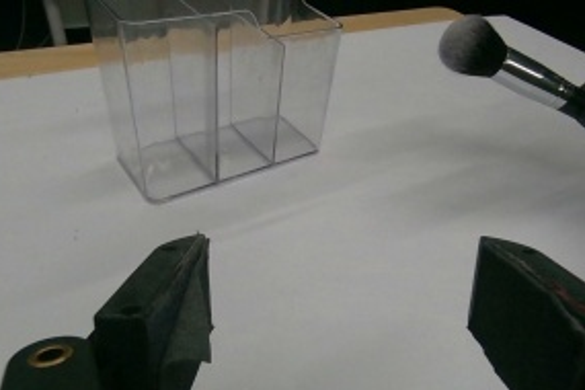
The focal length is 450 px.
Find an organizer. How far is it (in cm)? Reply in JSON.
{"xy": [216, 66], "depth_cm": 22.3}
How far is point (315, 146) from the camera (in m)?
0.311
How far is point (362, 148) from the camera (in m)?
0.329
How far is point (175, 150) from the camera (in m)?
0.243
